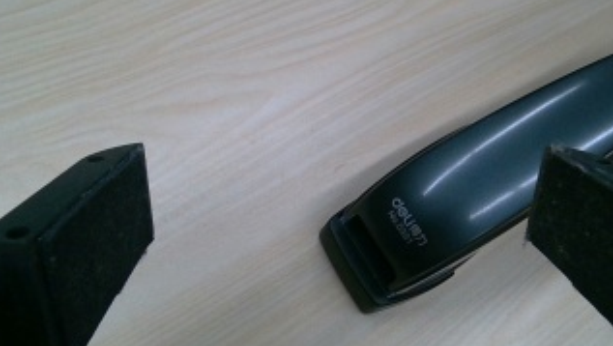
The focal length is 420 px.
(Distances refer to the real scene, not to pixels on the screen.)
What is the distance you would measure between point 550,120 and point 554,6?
20.6cm

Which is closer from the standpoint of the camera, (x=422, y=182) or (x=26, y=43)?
(x=422, y=182)

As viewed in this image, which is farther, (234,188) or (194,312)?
(234,188)

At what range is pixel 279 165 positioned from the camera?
0.724ft

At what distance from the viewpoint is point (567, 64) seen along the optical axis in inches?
11.60

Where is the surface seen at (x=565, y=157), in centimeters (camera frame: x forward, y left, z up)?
(8.5, -5.4, 0.3)

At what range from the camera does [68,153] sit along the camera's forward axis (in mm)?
205

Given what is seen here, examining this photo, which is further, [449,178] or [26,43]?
[26,43]

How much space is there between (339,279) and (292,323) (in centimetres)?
3.0

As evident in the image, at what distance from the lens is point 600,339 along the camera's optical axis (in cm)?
20.5

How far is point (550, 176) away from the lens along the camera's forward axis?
0.090 metres

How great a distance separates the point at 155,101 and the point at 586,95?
0.208 metres

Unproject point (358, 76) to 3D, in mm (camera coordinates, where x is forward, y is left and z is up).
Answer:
(257, -32, 60)

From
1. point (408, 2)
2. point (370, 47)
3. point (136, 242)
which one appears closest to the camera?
point (136, 242)

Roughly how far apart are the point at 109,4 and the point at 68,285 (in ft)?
0.766

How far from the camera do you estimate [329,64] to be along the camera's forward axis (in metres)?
0.258

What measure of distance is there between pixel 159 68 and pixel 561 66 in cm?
27.1

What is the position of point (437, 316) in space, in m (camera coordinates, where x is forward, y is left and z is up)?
(0.198, -0.062, -0.067)

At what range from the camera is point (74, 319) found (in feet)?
0.229

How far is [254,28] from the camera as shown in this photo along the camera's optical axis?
262mm

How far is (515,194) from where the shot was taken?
0.549 ft

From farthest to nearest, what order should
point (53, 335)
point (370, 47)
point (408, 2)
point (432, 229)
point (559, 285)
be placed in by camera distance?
point (408, 2) → point (370, 47) → point (559, 285) → point (432, 229) → point (53, 335)

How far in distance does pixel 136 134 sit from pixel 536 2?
311mm
